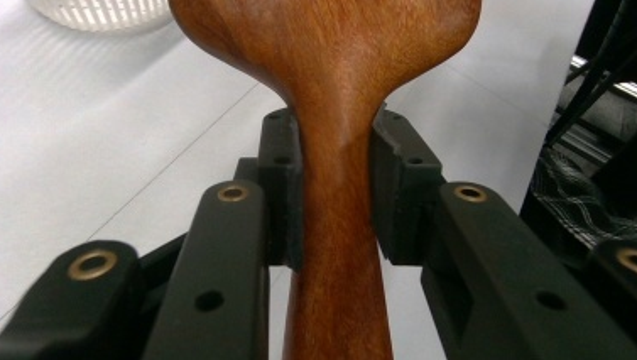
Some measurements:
(1) ok so point (482,88) and point (139,156), which one is further away from the camera in this shot
Solution: point (482,88)
(2) What distance separates point (12,185) from the camera in millimetres? Just the number.
Solution: 192
(3) Which of point (65,210) or point (347,249) is the shorter distance from the camera?
Solution: point (347,249)
(4) At what distance from the camera does point (337,315) appear in millimetres? Just the number.
Solution: 93
(5) How far off is point (347,249) from point (65,210) in millimetres? Just the number.
Solution: 174
(6) Camera distance of point (154,203) in millimetres? Just the number.
Solution: 204
